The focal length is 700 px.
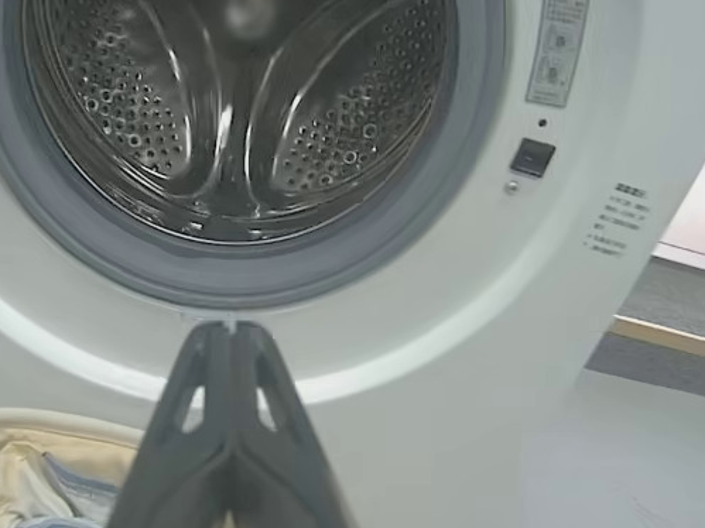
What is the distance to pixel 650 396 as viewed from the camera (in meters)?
1.32

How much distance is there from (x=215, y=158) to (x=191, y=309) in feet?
1.18

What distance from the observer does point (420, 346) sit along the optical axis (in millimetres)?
517

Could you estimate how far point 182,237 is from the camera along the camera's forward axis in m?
0.50

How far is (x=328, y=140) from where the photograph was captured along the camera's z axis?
80.7cm

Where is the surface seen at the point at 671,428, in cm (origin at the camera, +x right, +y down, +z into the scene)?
(51.7, 27.1, 124.1)

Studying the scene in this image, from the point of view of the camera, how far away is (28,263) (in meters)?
0.48

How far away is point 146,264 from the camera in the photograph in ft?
1.58

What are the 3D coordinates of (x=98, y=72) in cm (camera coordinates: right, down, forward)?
(-28.7, -21.7, 76.3)

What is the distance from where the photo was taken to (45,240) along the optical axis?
47.0 centimetres

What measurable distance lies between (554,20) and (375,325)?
0.23 metres

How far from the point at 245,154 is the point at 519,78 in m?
0.44

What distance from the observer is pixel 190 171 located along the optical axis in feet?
2.72

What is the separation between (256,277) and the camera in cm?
49.4

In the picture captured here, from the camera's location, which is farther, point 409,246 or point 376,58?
point 376,58

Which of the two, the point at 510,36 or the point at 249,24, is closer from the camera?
the point at 510,36

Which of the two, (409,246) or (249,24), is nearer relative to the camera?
(409,246)

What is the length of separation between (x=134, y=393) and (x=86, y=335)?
0.06 m

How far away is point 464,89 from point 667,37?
0.11 meters

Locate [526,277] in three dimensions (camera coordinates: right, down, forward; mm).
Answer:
(111, 9, 486)

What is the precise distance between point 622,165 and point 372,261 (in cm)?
16.3
